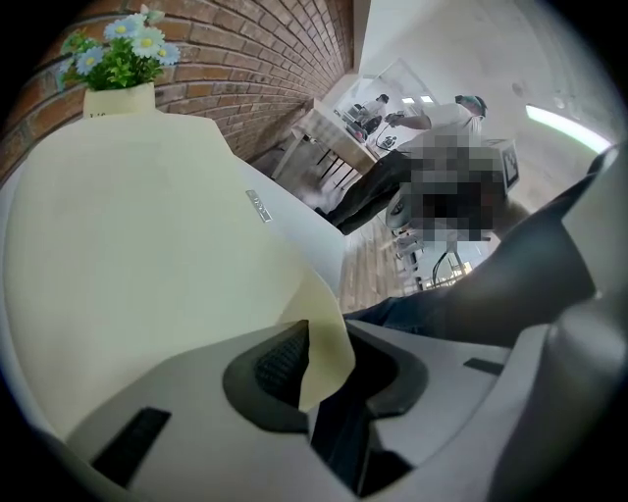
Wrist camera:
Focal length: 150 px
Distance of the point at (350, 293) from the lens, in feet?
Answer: 4.6 feet.
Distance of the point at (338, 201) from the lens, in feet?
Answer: 6.6 feet.
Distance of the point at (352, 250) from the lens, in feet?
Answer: 5.6 feet.
